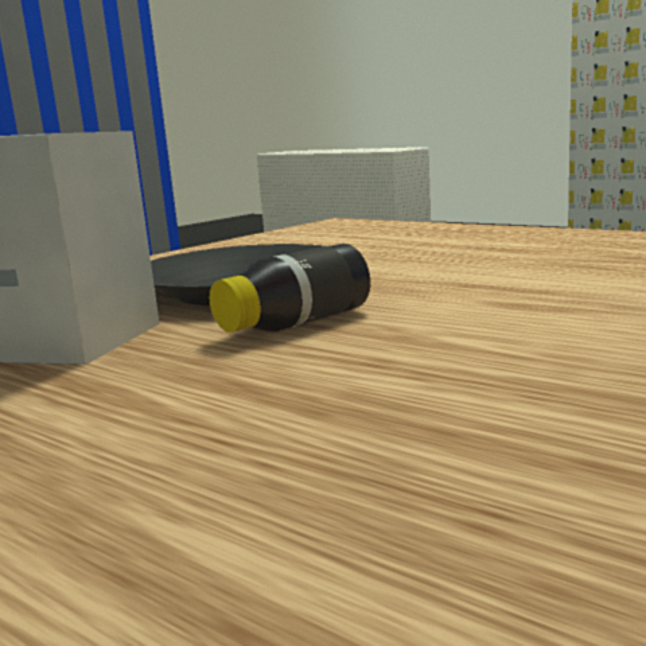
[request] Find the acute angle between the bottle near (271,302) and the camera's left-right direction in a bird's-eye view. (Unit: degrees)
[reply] 41°.
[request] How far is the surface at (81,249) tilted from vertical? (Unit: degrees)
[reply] 0°.
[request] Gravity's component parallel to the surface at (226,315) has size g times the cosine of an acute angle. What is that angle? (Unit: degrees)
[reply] 0°.
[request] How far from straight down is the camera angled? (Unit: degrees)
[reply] 75°.
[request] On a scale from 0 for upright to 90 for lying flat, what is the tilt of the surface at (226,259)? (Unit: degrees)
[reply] 61°.
